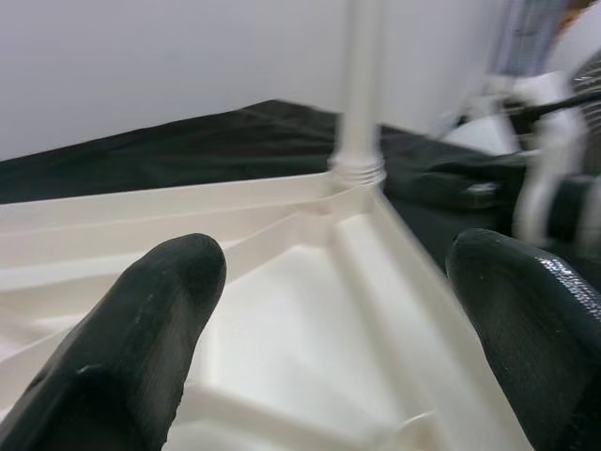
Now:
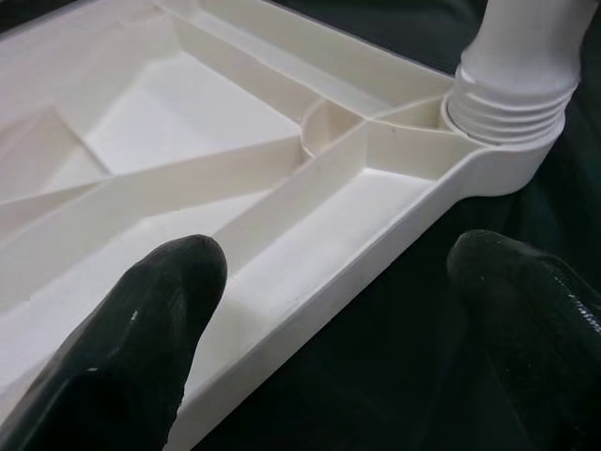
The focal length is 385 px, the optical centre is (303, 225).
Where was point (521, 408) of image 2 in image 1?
on the gripper
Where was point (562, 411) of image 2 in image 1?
on the gripper
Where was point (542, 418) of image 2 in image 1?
on the gripper
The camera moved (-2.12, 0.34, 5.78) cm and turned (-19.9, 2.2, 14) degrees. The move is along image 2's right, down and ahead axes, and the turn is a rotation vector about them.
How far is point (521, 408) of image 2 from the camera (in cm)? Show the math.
Same point in image 1: it moves with the camera, so can't triangulate
Depth ≈ 7.1 cm
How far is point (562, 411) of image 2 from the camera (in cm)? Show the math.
Same point in image 1: it moves with the camera, so can't triangulate
Depth ≈ 6.2 cm
